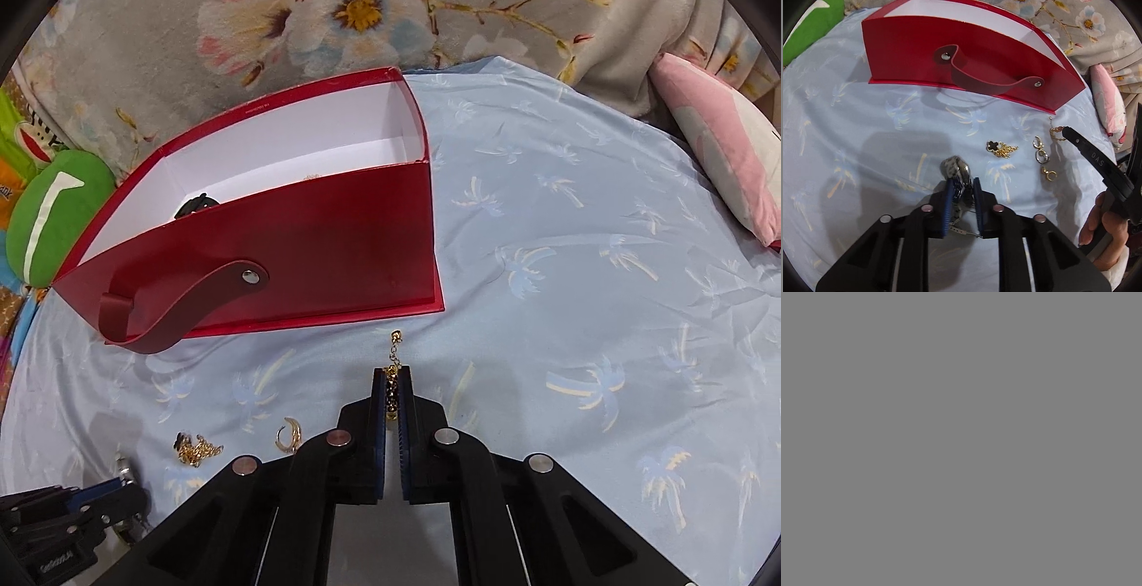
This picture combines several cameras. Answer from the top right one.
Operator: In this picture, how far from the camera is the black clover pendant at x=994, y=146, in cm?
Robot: 15.5
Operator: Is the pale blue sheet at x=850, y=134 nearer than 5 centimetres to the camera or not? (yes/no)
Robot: no
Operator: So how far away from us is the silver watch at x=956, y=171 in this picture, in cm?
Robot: 12.2
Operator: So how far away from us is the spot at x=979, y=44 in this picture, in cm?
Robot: 11.3
